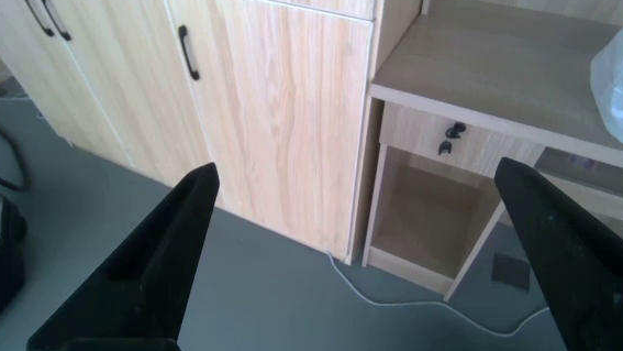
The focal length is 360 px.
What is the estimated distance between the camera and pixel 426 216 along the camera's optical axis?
1.097 metres

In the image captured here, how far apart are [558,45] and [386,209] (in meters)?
0.578

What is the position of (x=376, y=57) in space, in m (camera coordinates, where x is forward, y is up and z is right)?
(0.626, 0.203, 0.113)

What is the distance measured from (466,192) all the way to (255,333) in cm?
77.9

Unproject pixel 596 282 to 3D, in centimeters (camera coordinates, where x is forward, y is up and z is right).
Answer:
(7.9, -2.4, 6.5)

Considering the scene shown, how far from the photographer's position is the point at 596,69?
572 mm

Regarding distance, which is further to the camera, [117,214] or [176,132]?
[117,214]

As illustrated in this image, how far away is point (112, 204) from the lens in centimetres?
125.6

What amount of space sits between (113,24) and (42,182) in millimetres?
801

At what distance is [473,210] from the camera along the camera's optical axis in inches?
42.75

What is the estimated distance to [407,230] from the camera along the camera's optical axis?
3.507 feet

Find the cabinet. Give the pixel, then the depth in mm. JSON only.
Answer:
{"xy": [278, 105], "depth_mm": 773}

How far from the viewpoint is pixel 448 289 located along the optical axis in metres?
1.014

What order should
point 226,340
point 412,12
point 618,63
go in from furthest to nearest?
point 226,340, point 412,12, point 618,63

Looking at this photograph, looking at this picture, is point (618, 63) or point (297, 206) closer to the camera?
point (618, 63)

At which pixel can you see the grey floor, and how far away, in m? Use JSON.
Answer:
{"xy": [289, 303], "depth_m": 1.045}

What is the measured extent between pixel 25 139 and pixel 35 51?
57.6cm

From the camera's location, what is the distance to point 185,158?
1.078 metres

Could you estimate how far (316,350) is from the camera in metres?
0.964
